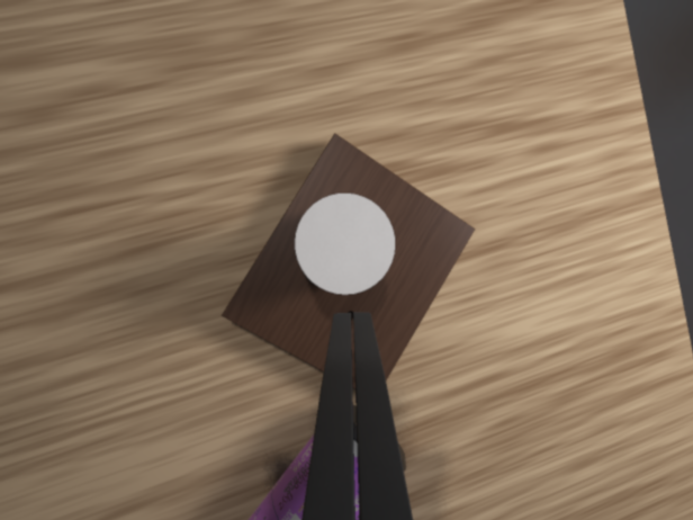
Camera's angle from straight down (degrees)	8°
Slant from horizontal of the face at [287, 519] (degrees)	43°
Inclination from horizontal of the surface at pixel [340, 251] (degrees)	0°
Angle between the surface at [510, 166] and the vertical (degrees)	90°
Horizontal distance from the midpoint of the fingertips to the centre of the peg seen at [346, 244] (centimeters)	2.7 centimetres
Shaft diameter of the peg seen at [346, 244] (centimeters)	4.3 centimetres
